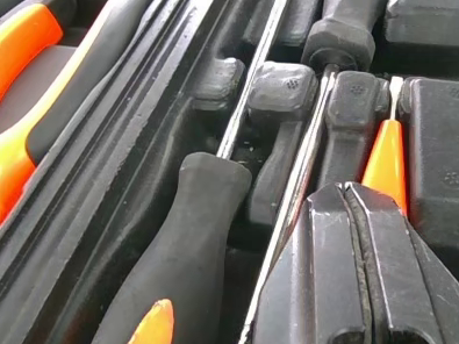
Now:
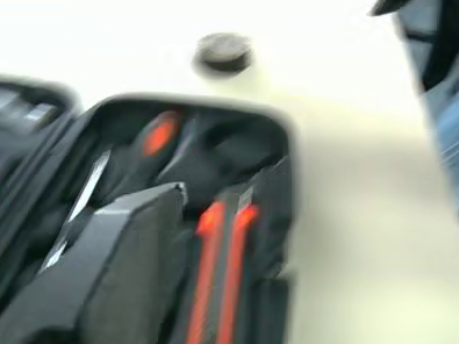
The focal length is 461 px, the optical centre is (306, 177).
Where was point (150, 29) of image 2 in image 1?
out of view
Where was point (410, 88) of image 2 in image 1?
out of view
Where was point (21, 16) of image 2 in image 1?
out of view
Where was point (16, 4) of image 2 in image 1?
out of view
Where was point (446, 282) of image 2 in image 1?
out of view
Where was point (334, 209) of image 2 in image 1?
out of view
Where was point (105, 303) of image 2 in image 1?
on the gripper
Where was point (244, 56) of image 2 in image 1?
out of view
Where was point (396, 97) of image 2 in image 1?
out of view
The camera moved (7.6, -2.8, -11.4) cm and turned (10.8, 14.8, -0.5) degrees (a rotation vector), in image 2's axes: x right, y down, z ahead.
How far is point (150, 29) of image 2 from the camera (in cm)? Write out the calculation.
Same point in image 1: out of view, so can't triangulate
Estimated depth ≈ 45.9 cm
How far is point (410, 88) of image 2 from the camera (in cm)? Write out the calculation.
Same point in image 1: out of view, so can't triangulate
Estimated depth ≈ 43.6 cm
